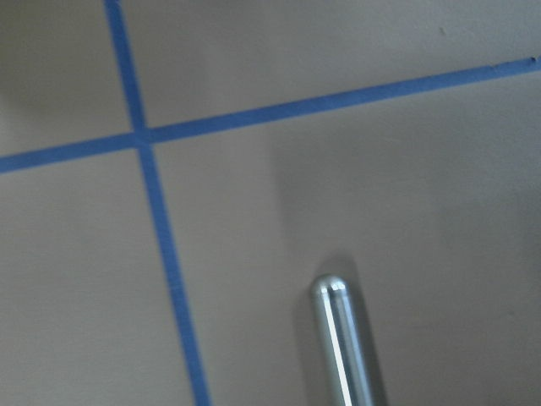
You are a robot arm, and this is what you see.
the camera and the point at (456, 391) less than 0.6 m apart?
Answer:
Yep
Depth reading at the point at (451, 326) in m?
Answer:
0.266 m
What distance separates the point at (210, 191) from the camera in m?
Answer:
0.258 m
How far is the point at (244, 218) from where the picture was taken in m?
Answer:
0.259 m
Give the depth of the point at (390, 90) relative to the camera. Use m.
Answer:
0.270 m
